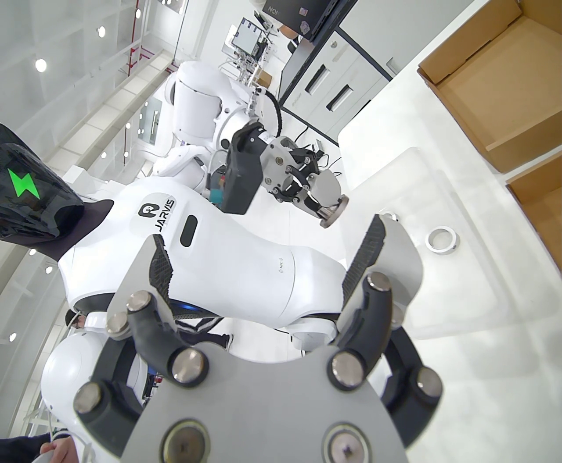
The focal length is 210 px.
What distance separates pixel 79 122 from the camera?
431.5 cm

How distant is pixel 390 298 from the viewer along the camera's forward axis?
6.9 centimetres

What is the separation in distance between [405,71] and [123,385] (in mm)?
842

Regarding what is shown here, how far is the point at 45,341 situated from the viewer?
4134 millimetres

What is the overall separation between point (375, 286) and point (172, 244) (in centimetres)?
35.6

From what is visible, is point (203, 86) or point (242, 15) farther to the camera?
point (242, 15)

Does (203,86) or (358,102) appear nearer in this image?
(203,86)

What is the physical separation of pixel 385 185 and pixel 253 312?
41.4 cm

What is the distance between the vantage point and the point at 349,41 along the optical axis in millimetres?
709

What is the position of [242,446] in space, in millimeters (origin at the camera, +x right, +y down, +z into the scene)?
(-5, 47, 42)

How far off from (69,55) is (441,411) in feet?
20.489

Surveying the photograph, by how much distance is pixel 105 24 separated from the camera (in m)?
3.968

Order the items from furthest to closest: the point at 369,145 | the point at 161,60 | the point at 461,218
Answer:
the point at 161,60, the point at 369,145, the point at 461,218

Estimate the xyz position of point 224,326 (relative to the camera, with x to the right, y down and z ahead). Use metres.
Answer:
(-0.594, 1.321, 2.744)

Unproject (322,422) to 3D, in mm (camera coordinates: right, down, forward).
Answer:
(13, 46, 47)

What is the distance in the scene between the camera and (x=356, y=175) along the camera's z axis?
614mm

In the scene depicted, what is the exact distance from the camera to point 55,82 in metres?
3.584

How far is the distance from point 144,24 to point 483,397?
7493mm

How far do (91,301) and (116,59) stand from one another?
21.963 ft

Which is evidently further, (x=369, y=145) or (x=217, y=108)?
(x=369, y=145)

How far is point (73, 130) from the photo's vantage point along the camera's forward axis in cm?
425.2

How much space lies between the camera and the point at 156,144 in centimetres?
556.7

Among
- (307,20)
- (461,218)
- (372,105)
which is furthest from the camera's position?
(307,20)
